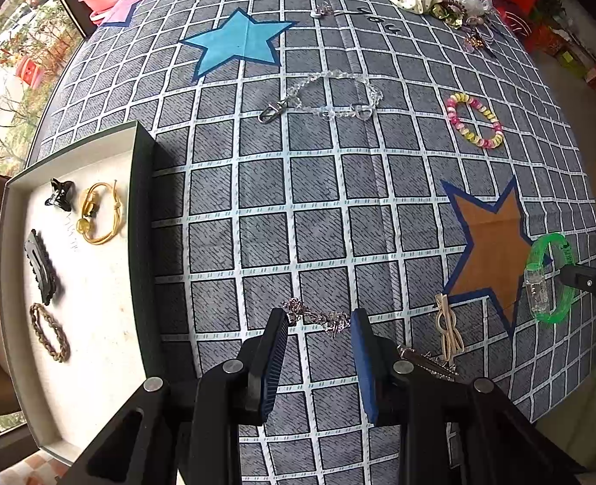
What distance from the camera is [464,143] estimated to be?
210mm

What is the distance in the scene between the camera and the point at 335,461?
0.527ft

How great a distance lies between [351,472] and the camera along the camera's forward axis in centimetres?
15.9

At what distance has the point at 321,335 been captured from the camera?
179mm

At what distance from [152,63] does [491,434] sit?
370 millimetres

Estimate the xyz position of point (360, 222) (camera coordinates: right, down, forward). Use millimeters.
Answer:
(45, -15, 191)

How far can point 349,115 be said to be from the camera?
20.5 centimetres

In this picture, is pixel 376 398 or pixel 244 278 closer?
pixel 376 398

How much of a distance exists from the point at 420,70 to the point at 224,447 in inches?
12.89

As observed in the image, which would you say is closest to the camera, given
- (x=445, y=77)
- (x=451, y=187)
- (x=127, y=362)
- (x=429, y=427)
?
(x=429, y=427)

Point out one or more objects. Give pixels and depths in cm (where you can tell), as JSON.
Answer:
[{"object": "limp silver chain", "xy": [316, 316]}, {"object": "tray", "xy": [141, 194], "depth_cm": 17.4}]

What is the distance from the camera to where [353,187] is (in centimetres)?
19.6

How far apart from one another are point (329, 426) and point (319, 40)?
1.176ft

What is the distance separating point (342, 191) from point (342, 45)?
173 millimetres

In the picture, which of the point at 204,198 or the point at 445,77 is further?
the point at 445,77

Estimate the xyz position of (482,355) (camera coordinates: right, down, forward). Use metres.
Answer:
(0.160, 0.099, 0.177)

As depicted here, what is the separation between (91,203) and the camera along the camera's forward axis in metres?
0.179

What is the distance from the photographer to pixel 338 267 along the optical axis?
187 mm
